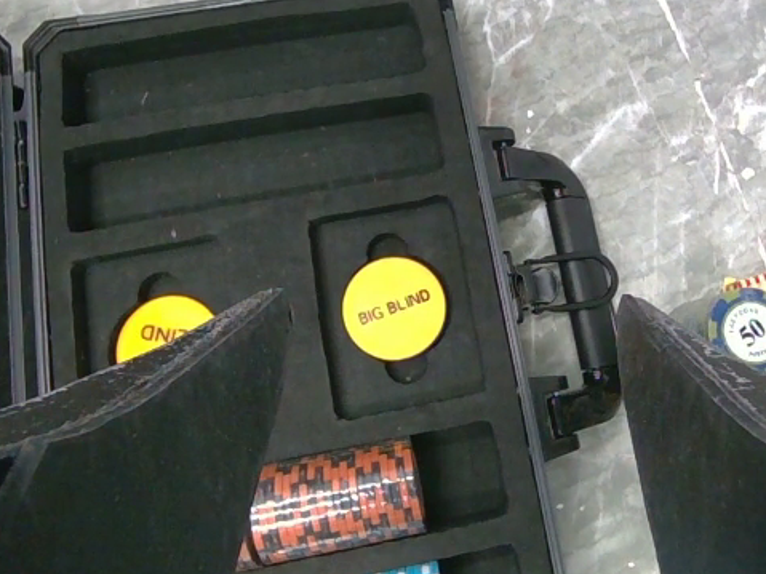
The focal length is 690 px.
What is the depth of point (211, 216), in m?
0.313
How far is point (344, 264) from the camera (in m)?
0.325
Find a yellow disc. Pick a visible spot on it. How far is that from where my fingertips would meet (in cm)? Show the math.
Where the fingertips would meet: pixel (451, 309), depth ≈ 14.9 cm
Yellow disc: pixel (394, 307), depth ≈ 32.2 cm
Ahead = object depth − fingertip depth = 32.2 − 14.9 = 17.3 cm
Right of the fingertips ≈ -3.4 cm
Down from the fingertips ≈ 2.0 cm
Distance = √(ahead² + right² + down²) = √(17.3² + (-3.4)² + 2.0²) = 17.7 cm
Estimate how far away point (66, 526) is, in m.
0.069
